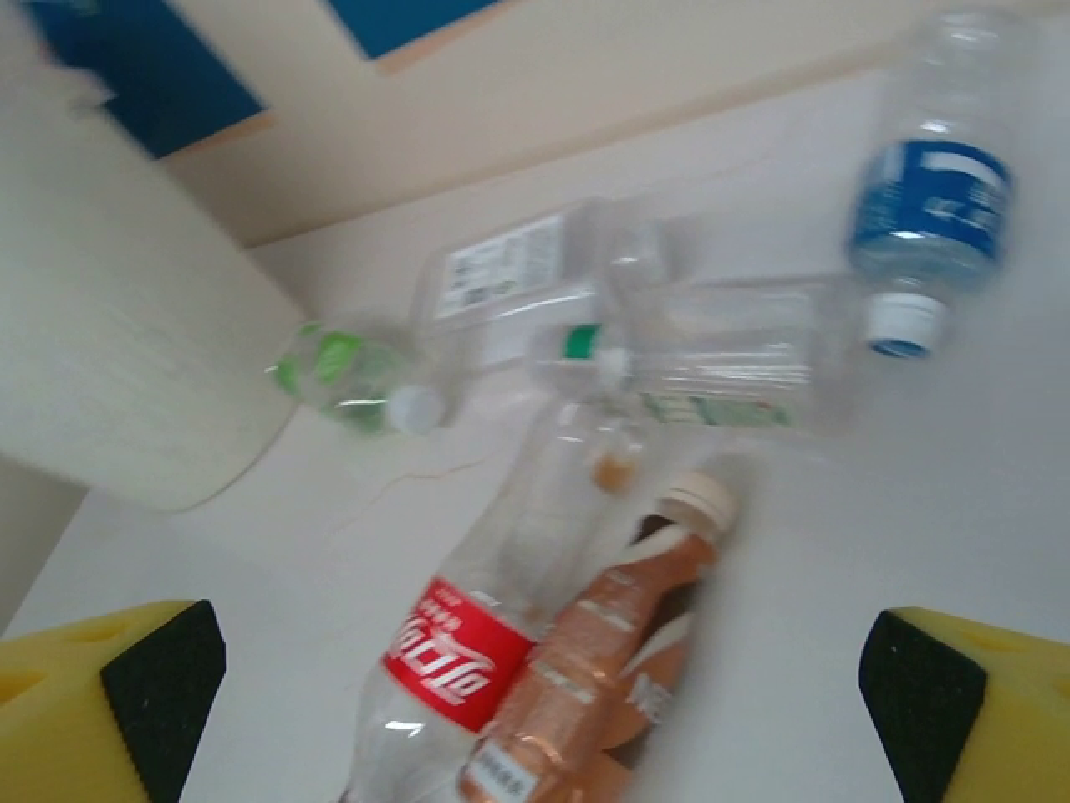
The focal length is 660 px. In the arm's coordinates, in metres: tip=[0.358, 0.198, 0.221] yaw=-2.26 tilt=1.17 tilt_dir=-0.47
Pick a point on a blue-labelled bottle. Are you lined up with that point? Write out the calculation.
Blue-labelled bottle: pixel (927, 243)
Spot straight below the gripper: (802, 794)
Offset right in the picture ≈ 0.107 m
Offset up in the picture ≈ 0.194 m
Picture right, in the arm's axes = (cos(yaw), sin(yaw)) = (cos(-2.26), sin(-2.26)) = (-0.636, -0.772)
Picture up, in the arm's axes = (-sin(yaw), cos(yaw)) = (0.772, -0.636)
Move = offset right × picture right + offset up × picture up = 0.107 × (-0.636, -0.772) + 0.194 × (0.772, -0.636) = (0.082, -0.206) m
New position = tip + move = (0.358, 0.198) + (0.082, -0.206) = (0.440, -0.008) m
Length of the move = √(0.082² + (-0.206)²) = 0.222 m
Lined up (within 0.02 m)? 0.222 ≥ 0.02, so no
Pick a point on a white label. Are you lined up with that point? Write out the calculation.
White label: pixel (514, 263)
Spot straight below the gripper: (802, 794)
Offset right in the picture ≈ -0.097 m
Offset up in the picture ≈ 0.288 m
Picture right, in the arm's axes = (cos(yaw), sin(yaw)) = (cos(-2.26), sin(-2.26)) = (-0.636, -0.772)
Picture up, in the arm's axes = (-sin(yaw), cos(yaw)) = (0.772, -0.636)
Move = offset right × picture right + offset up × picture up = -0.097 × (-0.636, -0.772) + 0.288 × (0.772, -0.636) = (0.284, -0.108) m
New position = tip + move = (0.358, 0.198) + (0.284, -0.108) = (0.642, 0.090) m
Length of the move = √(0.284² + (-0.108)²) = 0.304 m
Lined up (within 0.02 m)? 0.304 ≥ 0.02, so no
